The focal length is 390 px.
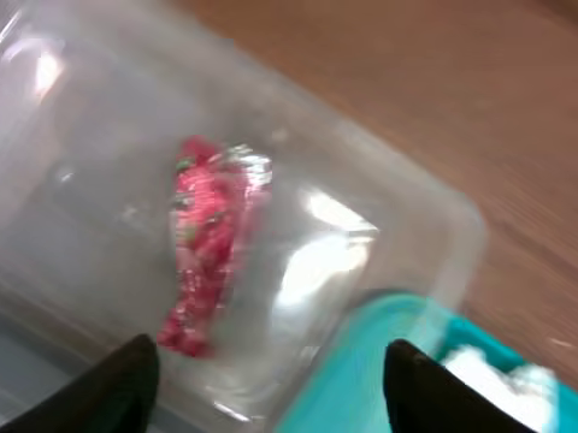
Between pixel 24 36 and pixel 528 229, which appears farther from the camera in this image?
pixel 528 229

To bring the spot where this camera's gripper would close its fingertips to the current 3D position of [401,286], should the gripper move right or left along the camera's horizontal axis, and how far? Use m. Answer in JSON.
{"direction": "right", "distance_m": 0.083}

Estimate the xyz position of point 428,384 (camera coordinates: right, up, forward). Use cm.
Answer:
(2.6, -3.1, 7.3)

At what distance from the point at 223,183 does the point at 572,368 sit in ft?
0.934

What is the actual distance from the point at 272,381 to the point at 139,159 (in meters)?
0.174

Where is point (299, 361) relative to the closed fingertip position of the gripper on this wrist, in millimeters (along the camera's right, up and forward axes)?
(12, -64, 169)

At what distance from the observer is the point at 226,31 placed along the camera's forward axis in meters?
0.272

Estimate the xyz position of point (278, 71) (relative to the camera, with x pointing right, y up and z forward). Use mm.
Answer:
(-7, 102, 275)

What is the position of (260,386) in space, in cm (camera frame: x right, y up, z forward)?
(-1.9, -11.4, 26.1)

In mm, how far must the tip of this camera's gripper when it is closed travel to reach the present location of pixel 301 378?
185

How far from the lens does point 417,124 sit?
0.936ft

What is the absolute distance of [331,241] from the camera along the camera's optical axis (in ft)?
0.884

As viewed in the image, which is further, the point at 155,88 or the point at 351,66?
the point at 351,66

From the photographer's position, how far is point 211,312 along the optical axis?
0.847 ft

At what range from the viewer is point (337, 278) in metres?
0.269

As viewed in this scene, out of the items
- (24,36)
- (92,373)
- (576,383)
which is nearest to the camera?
(92,373)

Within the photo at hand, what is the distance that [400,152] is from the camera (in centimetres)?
28.3

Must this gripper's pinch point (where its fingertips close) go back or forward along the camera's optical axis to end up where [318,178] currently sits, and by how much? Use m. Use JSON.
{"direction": "forward", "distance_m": 0.170}

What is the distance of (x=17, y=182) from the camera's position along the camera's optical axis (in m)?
0.247

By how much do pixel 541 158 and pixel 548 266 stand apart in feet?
0.263

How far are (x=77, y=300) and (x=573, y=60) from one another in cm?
39.6

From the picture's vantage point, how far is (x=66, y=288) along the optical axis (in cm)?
24.8

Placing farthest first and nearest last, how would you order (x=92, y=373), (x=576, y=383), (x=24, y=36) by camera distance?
(x=576, y=383), (x=24, y=36), (x=92, y=373)

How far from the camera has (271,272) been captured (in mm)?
264

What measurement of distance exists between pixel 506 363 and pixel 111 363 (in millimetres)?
283

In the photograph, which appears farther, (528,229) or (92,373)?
(528,229)

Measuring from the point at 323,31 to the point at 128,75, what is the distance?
0.457 feet
